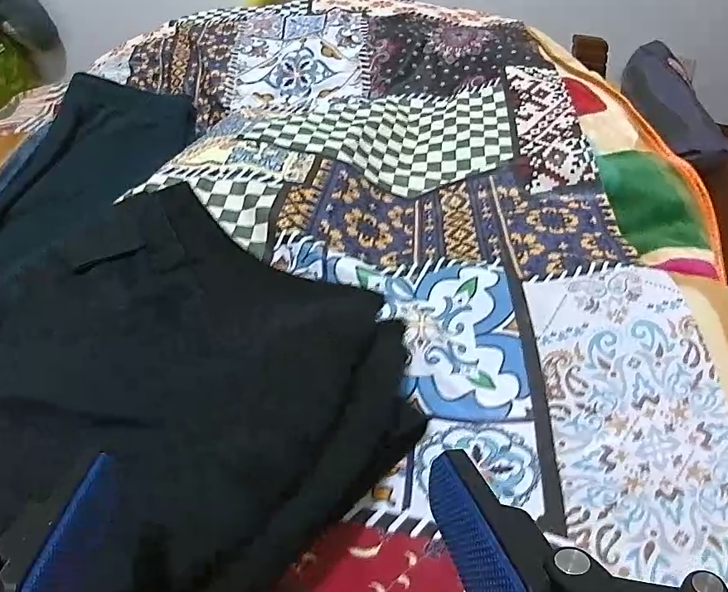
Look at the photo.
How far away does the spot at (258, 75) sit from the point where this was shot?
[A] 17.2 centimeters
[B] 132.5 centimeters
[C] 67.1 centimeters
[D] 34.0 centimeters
[C]
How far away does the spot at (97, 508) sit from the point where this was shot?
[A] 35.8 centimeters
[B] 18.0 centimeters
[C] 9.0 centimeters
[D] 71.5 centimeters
[C]
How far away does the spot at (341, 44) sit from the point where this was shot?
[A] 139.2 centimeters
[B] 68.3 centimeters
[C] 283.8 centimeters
[B]
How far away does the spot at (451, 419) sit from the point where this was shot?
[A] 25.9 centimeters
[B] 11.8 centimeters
[A]
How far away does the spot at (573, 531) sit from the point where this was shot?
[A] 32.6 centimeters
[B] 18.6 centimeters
[B]
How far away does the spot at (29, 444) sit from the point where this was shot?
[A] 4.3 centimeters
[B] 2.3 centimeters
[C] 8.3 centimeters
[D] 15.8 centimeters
[D]
